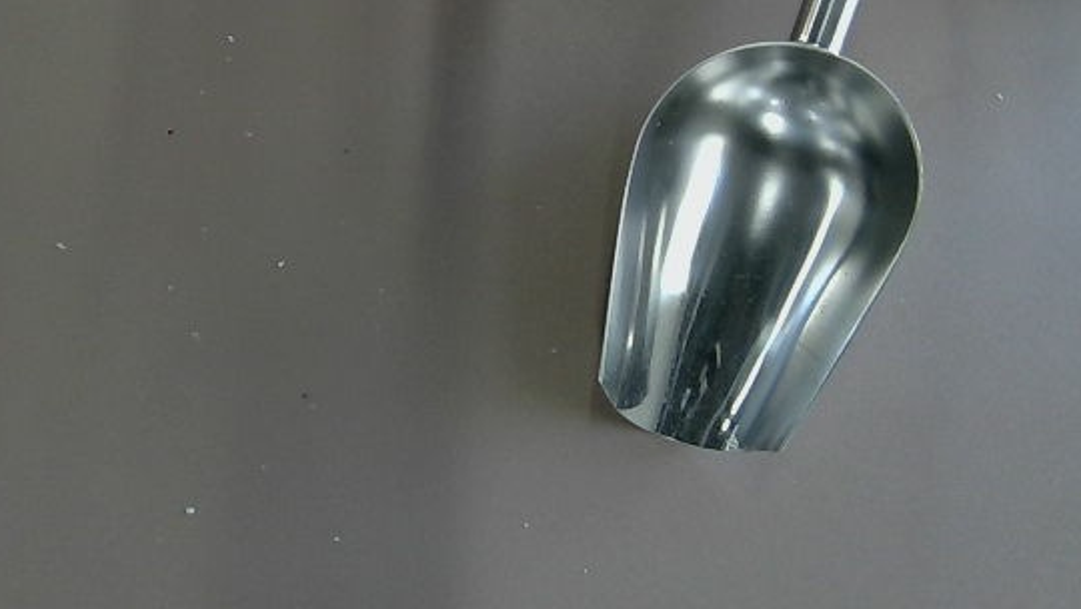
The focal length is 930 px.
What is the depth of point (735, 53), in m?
0.314
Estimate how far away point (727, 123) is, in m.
0.329
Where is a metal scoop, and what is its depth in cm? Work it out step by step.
Position in the image: (771, 197)
Endpoints: (695, 68), (919, 180)
Span in the image = √((919 − 695)² + (180 − 68)²) = 250 px
True span ≈ 8.4 cm
Depth = focal length × true span / span in the image = 930 × 8.4 / 250 = 31.2 cm
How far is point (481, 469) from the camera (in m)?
0.344
